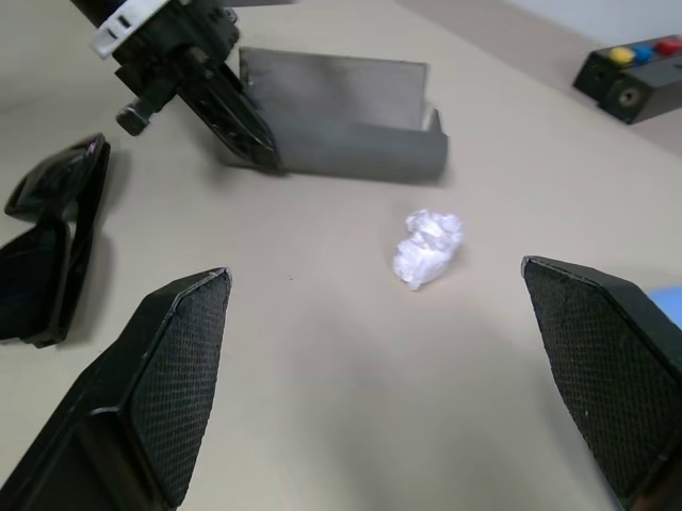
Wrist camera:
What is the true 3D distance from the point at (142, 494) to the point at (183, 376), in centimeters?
1.8 cm
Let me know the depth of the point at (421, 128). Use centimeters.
About 33.3 cm.
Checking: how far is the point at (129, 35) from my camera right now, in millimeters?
About 216 mm from the camera.
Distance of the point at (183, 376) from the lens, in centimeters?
That's 7.1 cm.
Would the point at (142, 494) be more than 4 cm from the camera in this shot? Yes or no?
Yes
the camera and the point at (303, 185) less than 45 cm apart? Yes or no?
Yes
